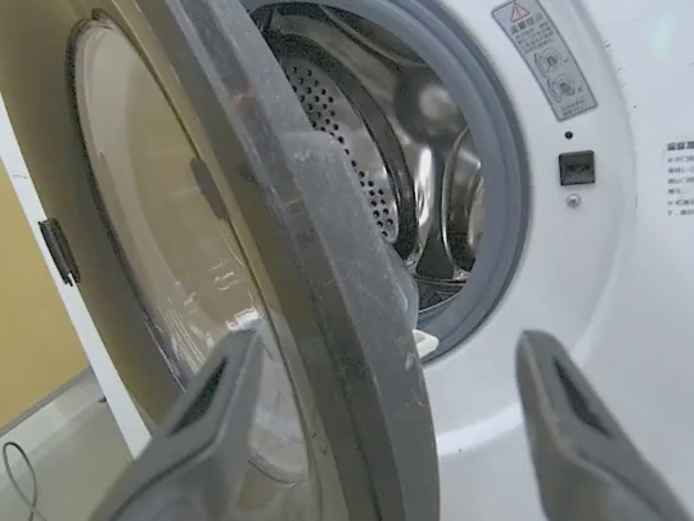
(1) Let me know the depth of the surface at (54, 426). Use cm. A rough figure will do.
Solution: Approx. 124cm.
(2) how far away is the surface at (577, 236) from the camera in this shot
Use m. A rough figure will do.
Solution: Approx. 0.43m.
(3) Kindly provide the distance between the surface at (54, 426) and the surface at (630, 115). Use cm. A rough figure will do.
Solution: Approx. 122cm.
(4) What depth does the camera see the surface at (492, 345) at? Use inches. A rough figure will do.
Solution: Approx. 19in.
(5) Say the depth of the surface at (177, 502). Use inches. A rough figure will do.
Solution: Approx. 3in.
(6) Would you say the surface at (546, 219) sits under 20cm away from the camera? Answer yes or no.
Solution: No.
